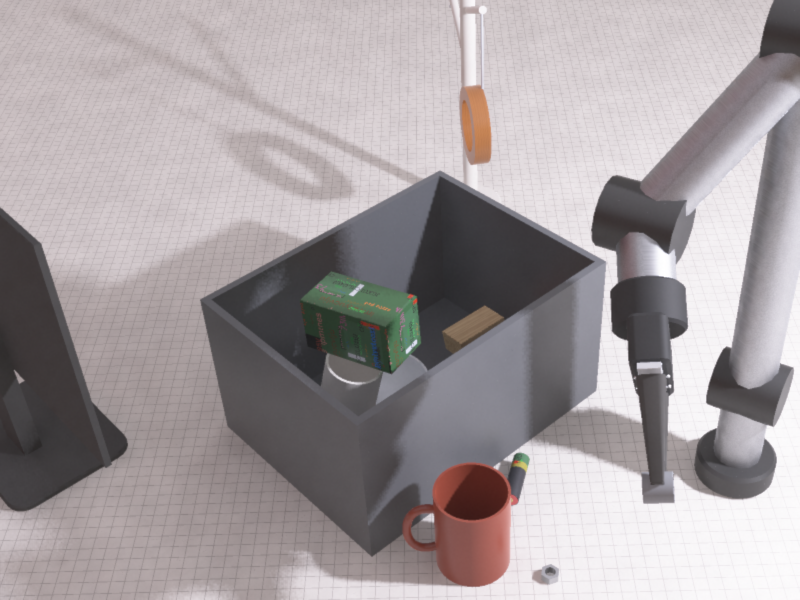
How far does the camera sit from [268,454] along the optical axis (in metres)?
1.424

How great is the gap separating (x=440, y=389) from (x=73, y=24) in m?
1.647

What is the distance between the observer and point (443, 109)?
2.122m

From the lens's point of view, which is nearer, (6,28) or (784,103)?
(784,103)

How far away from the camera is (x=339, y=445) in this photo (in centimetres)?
123.6

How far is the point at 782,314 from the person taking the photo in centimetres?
118.9

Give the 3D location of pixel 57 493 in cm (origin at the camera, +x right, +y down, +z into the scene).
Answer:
(-43.5, 24.6, 141.5)

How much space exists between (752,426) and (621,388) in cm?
24.1

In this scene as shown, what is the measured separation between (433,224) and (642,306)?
1.963ft

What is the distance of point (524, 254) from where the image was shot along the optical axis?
147.6 centimetres

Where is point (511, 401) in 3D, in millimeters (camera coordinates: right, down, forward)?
(137, 125, 1369)

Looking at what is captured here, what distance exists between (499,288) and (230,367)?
402 mm

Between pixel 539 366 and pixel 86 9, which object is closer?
pixel 539 366

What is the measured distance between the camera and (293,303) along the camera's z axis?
145.9 cm

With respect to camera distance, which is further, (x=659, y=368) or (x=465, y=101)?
(x=465, y=101)

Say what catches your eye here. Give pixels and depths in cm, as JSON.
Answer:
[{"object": "box", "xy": [361, 322], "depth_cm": 131.6}, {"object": "mug", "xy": [468, 540], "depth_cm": 122.2}]

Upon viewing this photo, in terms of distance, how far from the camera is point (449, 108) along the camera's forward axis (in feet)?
6.967

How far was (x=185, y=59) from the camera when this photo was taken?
2.344 m
